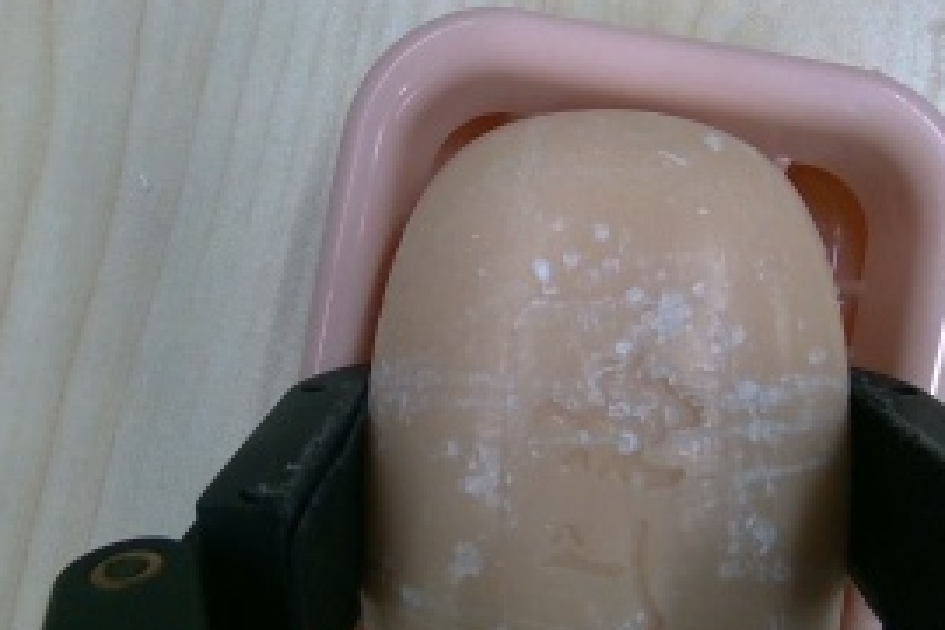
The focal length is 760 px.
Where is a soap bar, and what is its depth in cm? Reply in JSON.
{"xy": [600, 589], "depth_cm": 7.4}
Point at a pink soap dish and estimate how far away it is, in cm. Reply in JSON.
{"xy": [491, 64], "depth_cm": 10.4}
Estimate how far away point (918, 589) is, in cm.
7.7
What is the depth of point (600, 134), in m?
0.084
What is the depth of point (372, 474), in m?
0.084
